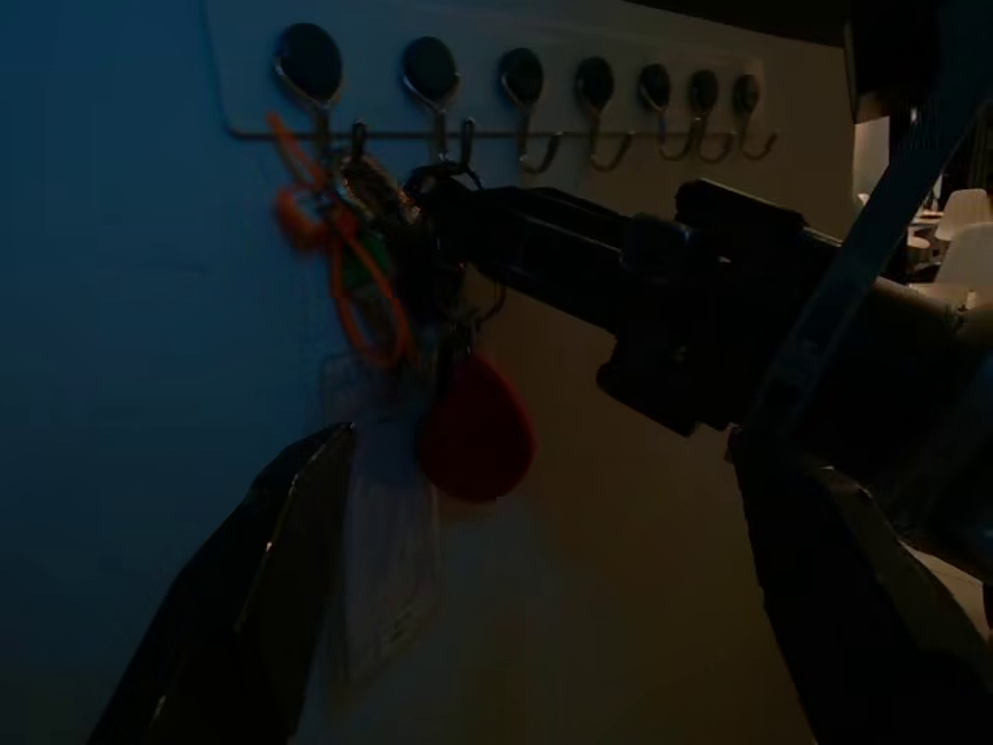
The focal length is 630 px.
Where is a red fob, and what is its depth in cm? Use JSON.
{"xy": [474, 427], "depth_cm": 19.4}
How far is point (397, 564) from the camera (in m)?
0.195
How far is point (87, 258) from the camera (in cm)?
13.0
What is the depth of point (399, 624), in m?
0.199
